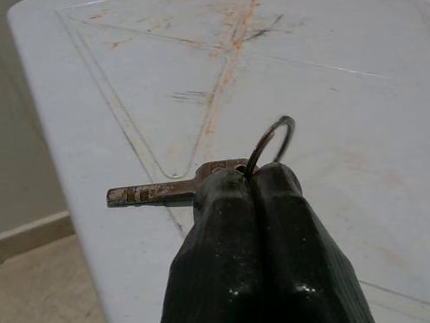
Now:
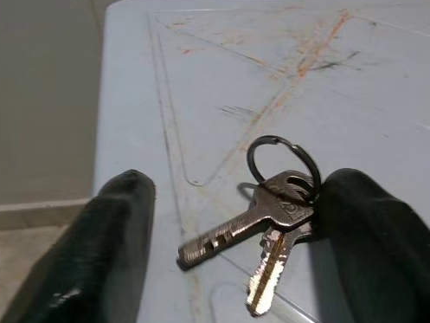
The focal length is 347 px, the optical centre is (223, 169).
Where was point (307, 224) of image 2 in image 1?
moved
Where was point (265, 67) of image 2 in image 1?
[200, 46]
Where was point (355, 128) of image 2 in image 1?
[304, 88]
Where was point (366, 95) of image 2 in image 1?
[303, 55]
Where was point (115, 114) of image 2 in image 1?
[64, 126]
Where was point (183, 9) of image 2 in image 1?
[95, 0]
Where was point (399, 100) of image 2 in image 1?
[333, 54]
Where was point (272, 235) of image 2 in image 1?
moved
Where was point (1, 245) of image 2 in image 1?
out of view
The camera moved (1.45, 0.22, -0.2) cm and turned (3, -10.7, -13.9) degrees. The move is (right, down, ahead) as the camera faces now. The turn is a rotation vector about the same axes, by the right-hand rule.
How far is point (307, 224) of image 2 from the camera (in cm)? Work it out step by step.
Same point in image 1: it moved, so can't triangulate
Estimated depth ≈ 10.8 cm
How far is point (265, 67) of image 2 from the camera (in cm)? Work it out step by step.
Same point in image 1: (200, 46)
Lens distortion: small
Without the rotation = (200, 46) rotated by (-3, 10.7, 13.9) degrees = (292, 70)
Parallax in x = 292 - 265 = 27 px
Pixels from centre = 292 - 223 = 69 px
Depth = (focal length × move right - pixels from centre × move ahead) / parallax = (347 × 1.45 - 69 × (-0.2)) / 27 = (503.15 - (-13.8)) / 27 = 516.95 / 27 = 19.1 cm
